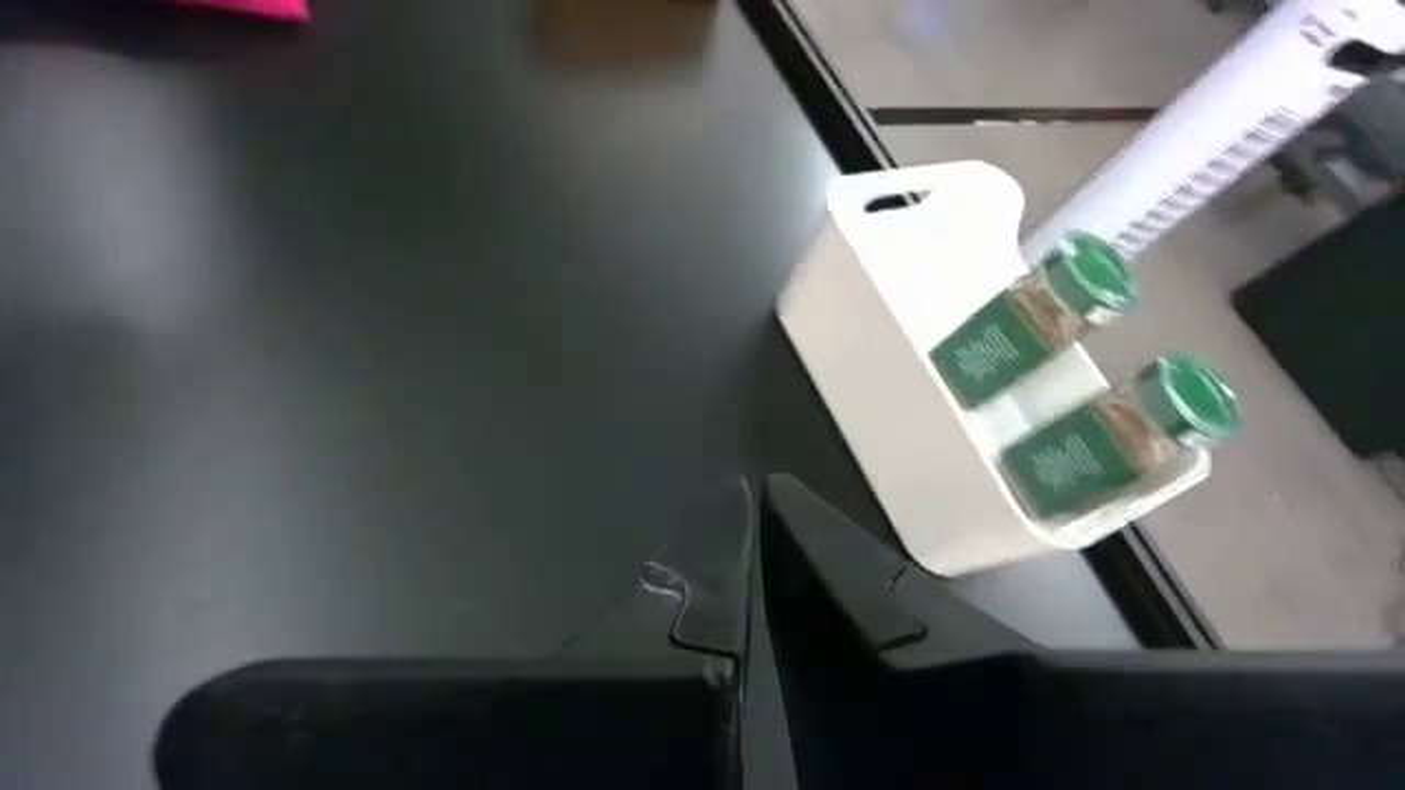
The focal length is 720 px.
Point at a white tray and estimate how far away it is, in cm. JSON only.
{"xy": [909, 264], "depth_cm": 44.5}
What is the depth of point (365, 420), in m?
0.297
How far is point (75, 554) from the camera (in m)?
0.241
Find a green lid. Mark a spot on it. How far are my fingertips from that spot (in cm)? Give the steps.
Where the fingertips would meet: pixel (767, 512), depth ≈ 10.9 cm
Green lid: pixel (1188, 398), depth ≈ 30.8 cm
Ahead = object depth − fingertip depth = 30.8 − 10.9 = 19.9 cm
Right of the fingertips ≈ 20.3 cm
Down from the fingertips ≈ -1.5 cm
Total distance = √(ahead² + right² + down²) = √(19.9² + 20.3² + (-1.5)²) = 28.5 cm
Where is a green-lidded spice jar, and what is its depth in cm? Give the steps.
Pixel: (1076, 292)
Opposite edges: (1012, 286), (1055, 355)
Apparent size = √((1055 − 1012)² + (355 − 286)²) = 81 px
Physical size ≈ 3.9 cm
Depth = focal length × physical size ÷ apparent size = 720 × 3.9 ÷ 81 = 34.7 cm
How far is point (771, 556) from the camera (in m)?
0.093
